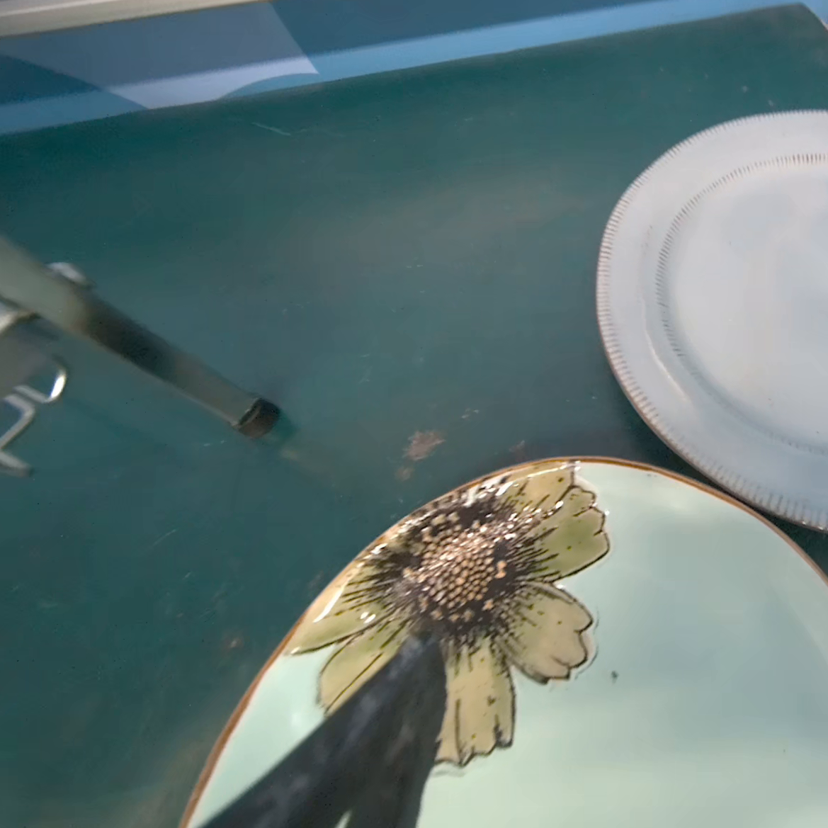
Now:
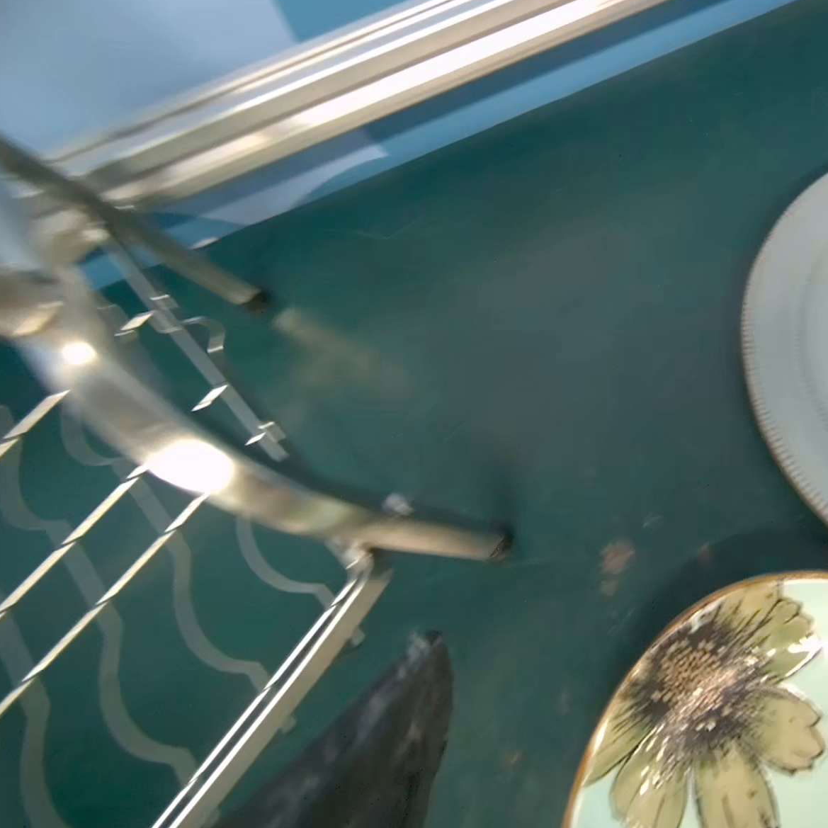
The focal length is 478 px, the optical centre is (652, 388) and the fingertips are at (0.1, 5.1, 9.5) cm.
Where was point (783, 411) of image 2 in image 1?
[625, 315]
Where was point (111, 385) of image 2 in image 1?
out of view
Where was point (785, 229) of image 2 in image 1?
[667, 161]
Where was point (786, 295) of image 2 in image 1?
[656, 216]
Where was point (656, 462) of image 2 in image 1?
[493, 360]
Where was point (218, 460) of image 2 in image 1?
out of view
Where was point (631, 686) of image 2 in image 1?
[378, 553]
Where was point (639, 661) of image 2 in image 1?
[394, 527]
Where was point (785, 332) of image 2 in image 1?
[646, 247]
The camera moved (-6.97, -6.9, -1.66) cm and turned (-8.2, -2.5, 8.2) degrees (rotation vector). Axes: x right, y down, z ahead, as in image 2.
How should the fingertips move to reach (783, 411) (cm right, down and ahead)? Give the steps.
In image 1: (625, 315)
Lens distortion: small
Without the rotation = (625, 315) rotated by (8.2, 2.5, -8.2) degrees = (630, 247)
Disparity in y = 247 − 411 = -164 px
Pixels from centre = 247 − 388 = -141 px
Depth = (focal length × move down − pixels from centre × move ahead) ÷ disparity = (478 × (-6.9) − (-141) × (-1.66)) ÷ (-164) = (-3298.2 − 234.06) ÷ (-164) = -3532.26 ÷ (-164) = 21.5 cm
Right of the camera = (x − centre x) × depth ÷ focal length = (783 − 652) × 21.5 ÷ 478 = 5.9 cm
Down from the camera = (y − centre y) × depth ÷ focal length = (411 − 388) × 21.5 ÷ 478 = 1.0 cm
Offset = (right, down, depth) − fingertips = (5.9, 1.0, 21.5) − (0.1, 5.1, 9.5) = (5.8, -4.1, 12.0) cm
Between the fingers? no
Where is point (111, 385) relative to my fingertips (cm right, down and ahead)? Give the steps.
In image 1: out of view, so can't triangulate
Depth ≈ 10.1 cm
Right of the camera = (x − centre x) × depth ÷ focal length = (111 − 652) × 10.1 ÷ 478 = -11.4 cm
Down from the camera = (y − centre y) × depth ÷ focal length = (385 − 388) × 10.1 ÷ 478 = -0.1 cm
Offset = (right, down, depth) − fingertips = (-11.4, -0.1, 10.1) − (0.1, 5.1, 9.5) = (-11.5, -5.2, 0.6) cm
Between the fingers? no
